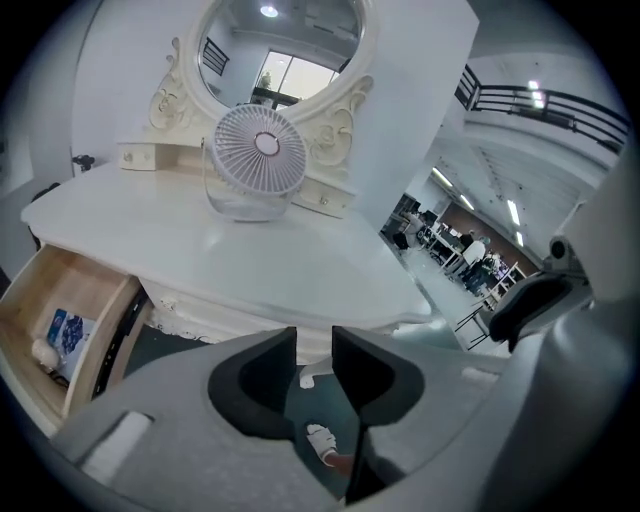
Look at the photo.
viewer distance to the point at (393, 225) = 354.2 centimetres
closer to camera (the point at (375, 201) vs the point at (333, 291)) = the point at (333, 291)
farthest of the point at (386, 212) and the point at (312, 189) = the point at (386, 212)
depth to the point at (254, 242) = 21.3 centimetres
